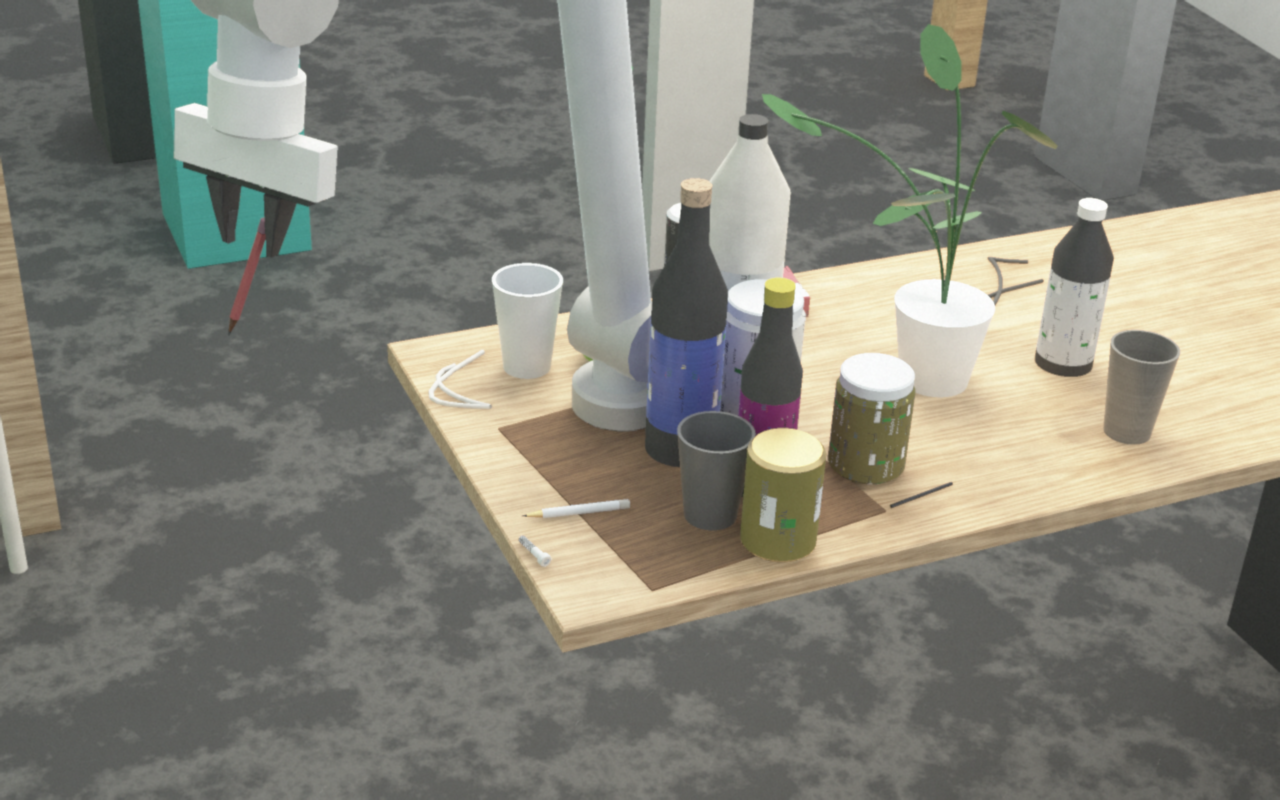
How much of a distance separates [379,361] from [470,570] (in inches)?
28.91

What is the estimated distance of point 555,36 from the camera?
5263mm

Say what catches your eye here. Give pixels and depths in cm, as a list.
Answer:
- pen (580, 509): 173.6 cm
- cup (1137, 383): 184.7 cm

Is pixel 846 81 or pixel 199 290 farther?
pixel 846 81

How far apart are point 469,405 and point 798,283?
0.459 metres

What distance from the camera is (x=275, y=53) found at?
4.410ft

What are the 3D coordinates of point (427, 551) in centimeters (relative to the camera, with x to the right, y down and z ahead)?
(-36.8, 26.3, 305.9)

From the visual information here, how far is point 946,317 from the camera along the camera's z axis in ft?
6.284

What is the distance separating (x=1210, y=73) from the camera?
204.97 inches

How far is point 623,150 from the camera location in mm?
1702

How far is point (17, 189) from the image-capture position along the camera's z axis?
4228 millimetres

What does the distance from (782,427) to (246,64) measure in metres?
0.648

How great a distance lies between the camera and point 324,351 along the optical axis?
3629 millimetres

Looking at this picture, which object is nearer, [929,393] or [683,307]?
[683,307]

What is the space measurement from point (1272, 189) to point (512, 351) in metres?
3.144

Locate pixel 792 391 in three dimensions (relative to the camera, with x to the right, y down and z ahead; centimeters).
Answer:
(14.8, -0.8, 171.0)

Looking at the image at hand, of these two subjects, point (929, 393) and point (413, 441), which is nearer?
point (929, 393)

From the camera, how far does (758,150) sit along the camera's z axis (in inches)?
71.37
